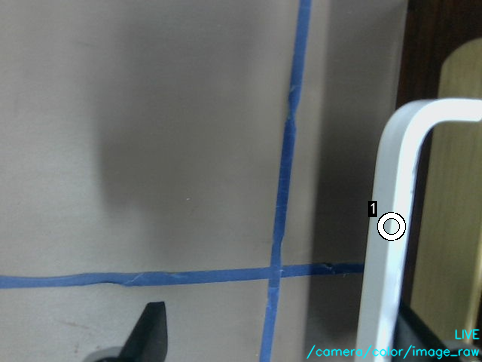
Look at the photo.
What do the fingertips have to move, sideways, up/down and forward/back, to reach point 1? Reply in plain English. I'd say 5.4 centimetres to the right, 3.8 centimetres up and 0.1 centimetres forward.
